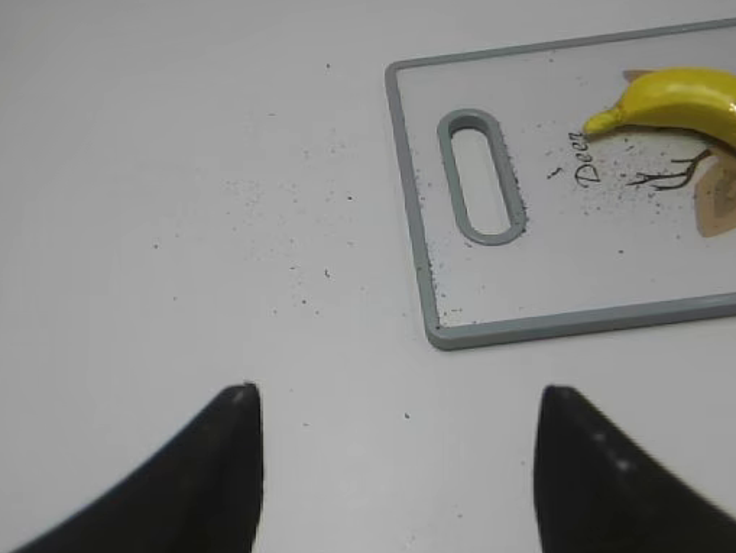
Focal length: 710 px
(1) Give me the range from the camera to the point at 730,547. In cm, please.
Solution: 7.3 cm
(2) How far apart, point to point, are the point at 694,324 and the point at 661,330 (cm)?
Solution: 1.8 cm
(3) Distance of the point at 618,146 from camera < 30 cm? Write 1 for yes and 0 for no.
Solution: 0
